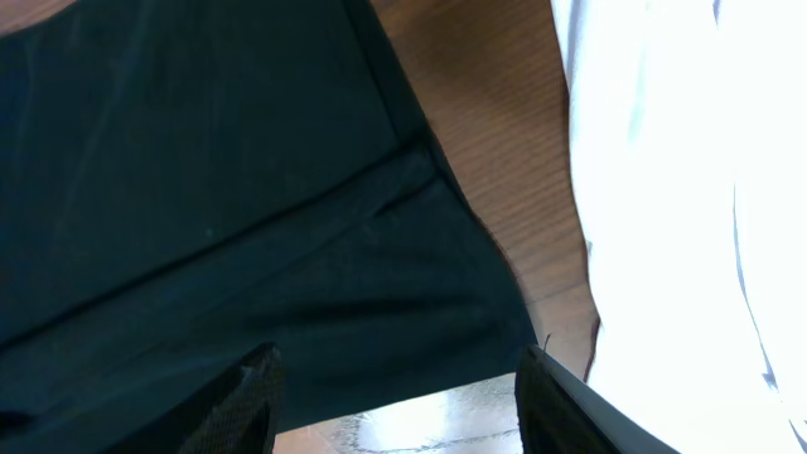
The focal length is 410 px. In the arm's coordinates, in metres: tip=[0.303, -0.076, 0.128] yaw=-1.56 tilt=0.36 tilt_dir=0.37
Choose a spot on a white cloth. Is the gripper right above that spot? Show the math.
White cloth: pixel (685, 68)
Where the gripper would land: (432, 264)
Gap right in the image ≈ 0.118 m
Gap up in the image ≈ 0.100 m
Image right, in the arm's axes = (cos(yaw), sin(yaw)) = (cos(-1.56), sin(-1.56)) = (0.011, -1.000)
Image up, in the arm's axes = (-sin(yaw), cos(yaw)) = (1.000, 0.011)
Move = gap right * image right + gap up * image up = 0.118 * (0.011, -1.000) + 0.100 * (1.000, 0.011) = (0.101, -0.117) m
Target = tip + move = (0.303, -0.076) + (0.101, -0.117) = (0.404, -0.193) m
Length of the move = sqrt(0.101^2 + (-0.117)^2) = 0.155 m
Lined up (within 0.02 m)? 0.155 >= 0.02, so no
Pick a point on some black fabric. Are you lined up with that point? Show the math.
Black fabric: pixel (236, 215)
Where the gripper would land: (432, 264)
Gap right in the image ≈ -0.118 m
Gap up in the image ≈ 0.026 m
Image right, in the arm's axes = (cos(yaw), sin(yaw)) = (cos(-1.56), sin(-1.56)) = (0.011, -1.000)
Image up, in the arm's axes = (-sin(yaw), cos(yaw)) = (1.000, 0.011)
Move = gap right * image right + gap up * image up = -0.118 * (0.011, -1.000) + 0.026 * (1.000, 0.011) = (0.025, 0.118) m
Target = tip + move = (0.303, -0.076) + (0.025, 0.118) = (0.328, 0.042) m
Length of the move = sqrt(0.025^2 + 0.118^2) = 0.121 m
Lined up (within 0.02 m)? 0.121 >= 0.02, so no
